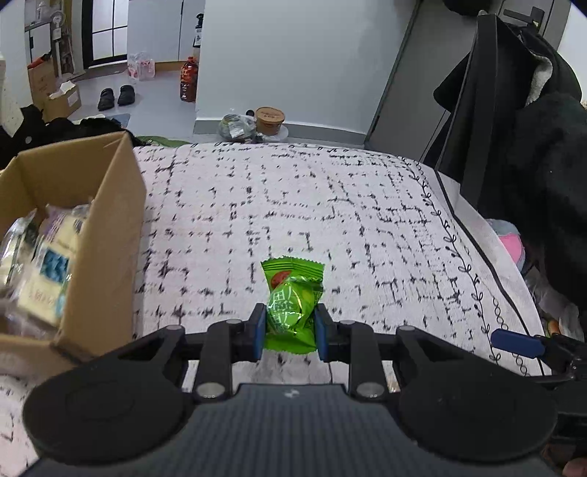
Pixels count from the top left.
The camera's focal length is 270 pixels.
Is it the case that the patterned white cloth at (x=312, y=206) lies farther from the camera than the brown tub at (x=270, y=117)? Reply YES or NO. NO.
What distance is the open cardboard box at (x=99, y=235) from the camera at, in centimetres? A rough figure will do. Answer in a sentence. The camera sees the open cardboard box at (x=99, y=235) at a depth of 15 centimetres.
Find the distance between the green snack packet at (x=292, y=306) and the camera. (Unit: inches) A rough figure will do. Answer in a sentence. The depth of the green snack packet at (x=292, y=306) is 5 inches.
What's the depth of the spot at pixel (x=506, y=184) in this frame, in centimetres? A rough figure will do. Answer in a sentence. The estimated depth of the spot at pixel (x=506, y=184) from the camera is 30 centimetres.
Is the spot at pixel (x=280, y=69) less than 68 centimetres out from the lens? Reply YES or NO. NO.
